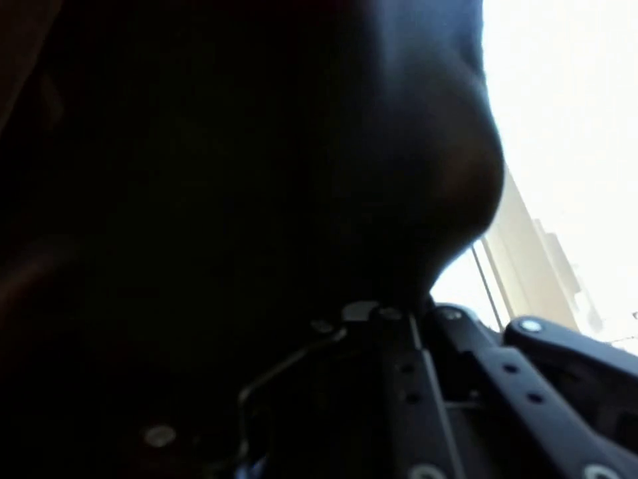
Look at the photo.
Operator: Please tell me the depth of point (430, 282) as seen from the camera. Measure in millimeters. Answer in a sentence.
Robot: The camera is 134 millimeters from point (430, 282).
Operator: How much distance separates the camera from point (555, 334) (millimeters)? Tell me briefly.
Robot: About 119 millimeters from the camera.
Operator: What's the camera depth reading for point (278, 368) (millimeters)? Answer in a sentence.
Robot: Its depth is about 103 millimeters.
